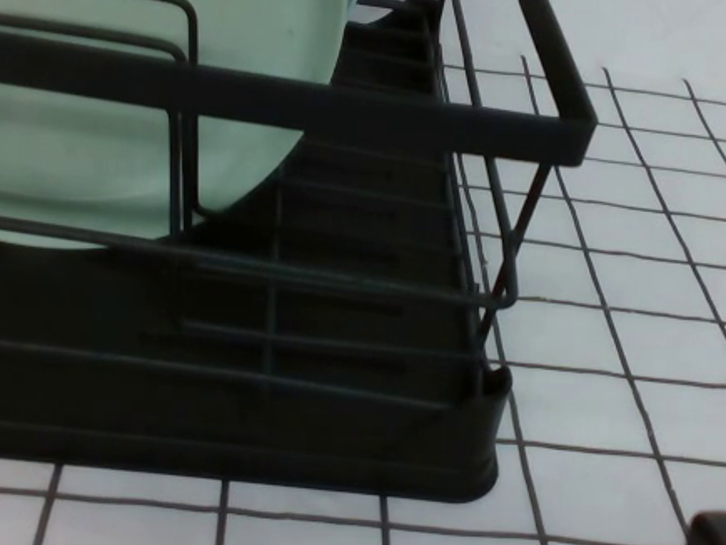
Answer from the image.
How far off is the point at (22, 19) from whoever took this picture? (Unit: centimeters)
I'd say 33.0 cm.
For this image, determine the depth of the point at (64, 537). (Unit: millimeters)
I'd say 301 mm.
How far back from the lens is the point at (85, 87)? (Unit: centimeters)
The point at (85, 87) sits about 24.6 cm away.
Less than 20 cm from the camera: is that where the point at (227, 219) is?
no
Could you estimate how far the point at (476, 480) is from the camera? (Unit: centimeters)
Estimated at 34.0 cm.
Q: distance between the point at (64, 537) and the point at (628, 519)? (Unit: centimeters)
My estimate is 18.9 cm.
